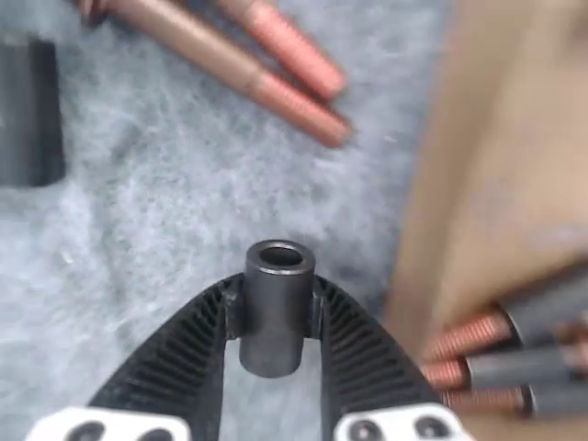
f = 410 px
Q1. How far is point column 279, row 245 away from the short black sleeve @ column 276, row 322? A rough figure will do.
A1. 2 centimeters

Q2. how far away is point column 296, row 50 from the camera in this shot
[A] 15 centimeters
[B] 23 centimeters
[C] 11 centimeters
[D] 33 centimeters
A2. [C] 11 centimeters

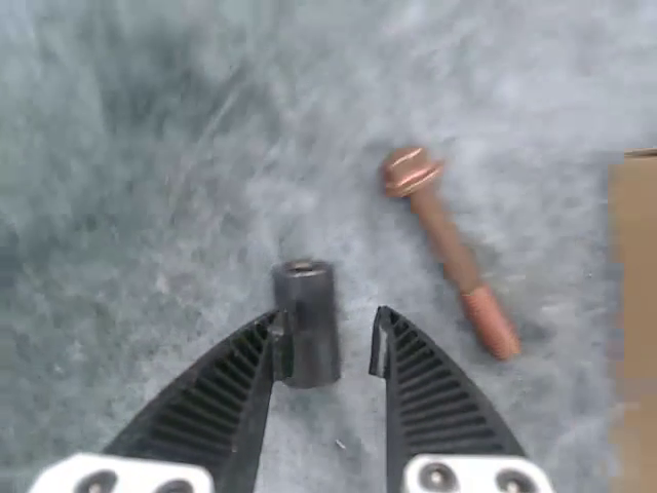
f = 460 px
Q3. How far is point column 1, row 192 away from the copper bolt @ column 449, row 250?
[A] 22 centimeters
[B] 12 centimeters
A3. [B] 12 centimeters

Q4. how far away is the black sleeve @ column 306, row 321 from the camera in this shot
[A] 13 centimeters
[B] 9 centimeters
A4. [A] 13 centimeters

